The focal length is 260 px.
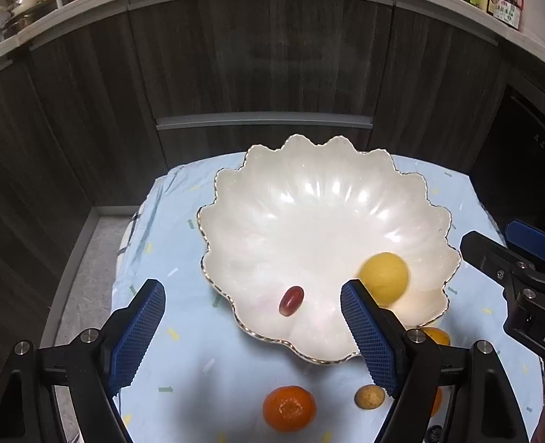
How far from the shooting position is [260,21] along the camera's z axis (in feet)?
1.437

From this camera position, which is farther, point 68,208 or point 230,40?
point 68,208

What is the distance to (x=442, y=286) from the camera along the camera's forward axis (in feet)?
0.723

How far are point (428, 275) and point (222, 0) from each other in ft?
1.962

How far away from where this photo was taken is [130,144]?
26.31 inches

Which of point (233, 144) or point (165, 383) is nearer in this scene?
point (165, 383)

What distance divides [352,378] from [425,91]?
680mm

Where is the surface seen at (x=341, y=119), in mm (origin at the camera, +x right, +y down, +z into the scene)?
(184, -263, 635)

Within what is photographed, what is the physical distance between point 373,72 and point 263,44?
0.270 meters

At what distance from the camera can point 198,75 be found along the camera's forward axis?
20.89 inches

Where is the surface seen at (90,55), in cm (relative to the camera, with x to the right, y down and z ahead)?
(-44.1, -40.9, 43.6)

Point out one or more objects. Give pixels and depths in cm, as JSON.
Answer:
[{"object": "lemon", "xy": [384, 277], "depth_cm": 22.2}, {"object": "small brown fruit", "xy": [369, 395], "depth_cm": 19.1}, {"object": "red grape", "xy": [292, 300], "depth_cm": 25.2}]

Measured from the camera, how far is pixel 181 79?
1.750ft

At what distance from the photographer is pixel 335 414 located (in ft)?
0.643

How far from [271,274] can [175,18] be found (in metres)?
0.548

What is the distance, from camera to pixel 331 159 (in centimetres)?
35.1

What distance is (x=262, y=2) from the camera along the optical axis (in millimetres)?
404

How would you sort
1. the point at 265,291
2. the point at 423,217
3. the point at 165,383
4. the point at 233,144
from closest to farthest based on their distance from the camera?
the point at 165,383 → the point at 265,291 → the point at 423,217 → the point at 233,144
